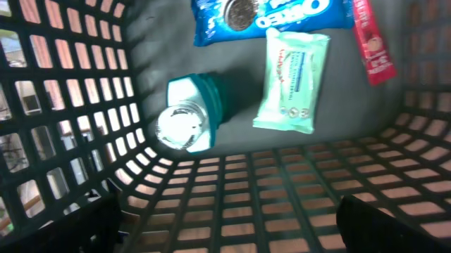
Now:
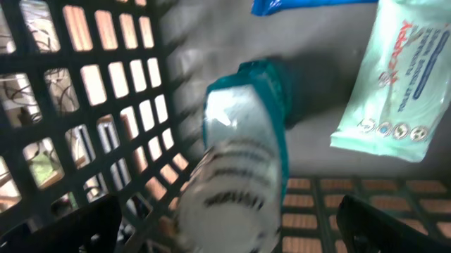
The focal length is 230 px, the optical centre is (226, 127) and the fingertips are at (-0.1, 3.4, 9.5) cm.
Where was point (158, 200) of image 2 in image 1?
[136, 175]
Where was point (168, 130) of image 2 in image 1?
[139, 129]
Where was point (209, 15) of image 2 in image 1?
[165, 47]
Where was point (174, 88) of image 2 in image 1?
[143, 98]
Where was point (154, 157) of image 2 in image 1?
[131, 146]
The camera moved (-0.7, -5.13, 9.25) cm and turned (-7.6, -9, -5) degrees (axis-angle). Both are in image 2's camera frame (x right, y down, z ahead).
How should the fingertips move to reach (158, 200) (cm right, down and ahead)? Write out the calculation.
In image 1: (136, 175)
Lens distortion: small
With the camera's turn undone = (136, 175) rotated by (7.6, 9, 5) degrees = (174, 136)
Shift in y = 136 - 200 = -64 px
Pixels from centre = 136 - 127 = 9 px
Depth = (focal length · move down - pixels from centre · move ahead) / shift = (230 · (-5.13) - 9 · 9.25) / (-64) = (-1179.9 - 83.25) / (-64) = -1263.15 / (-64) = 19.7 cm
Right of the camera ≈ -5.9 cm
Down from the camera ≈ 6.4 cm
Offset = (right, down, depth) - fingertips = (-5.9, 6.4, 19.7) - (-0.1, 3.4, 9.5) = (-5.8, 3.0, 10.2) cm
Between the fingers? no
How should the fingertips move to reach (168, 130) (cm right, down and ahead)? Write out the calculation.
In image 1: (139, 129)
Lens distortion: small
With the camera's turn undone = (139, 129) rotated by (7.6, 9, 5) degrees = (179, 93)
Shift in y = 93 - 130 = -37 px
Pixels from centre = 93 - 127 = -34 px
Depth = (focal length · move down - pixels from centre · move ahead) / shift = (230 · (-5.13) - (-34) · 9.25) / (-37) = (-1179.9 - (-314.5)) / (-37) = -865.4 / (-37) = 23.4 cm
Right of the camera = (x - centre x) · depth / focal length = (168 - 226) · 23.4 / 230 = -5.9 cm
Down from the camera = (y - centre y) · depth / focal length = (130 - 127) · 23.4 / 230 = 0.3 cm
Offset = (right, down, depth) - fingertips = (-5.9, 0.3, 23.4) - (-0.1, 3.4, 9.5) = (-5.8, -3.1, 13.9) cm
Between the fingers? no
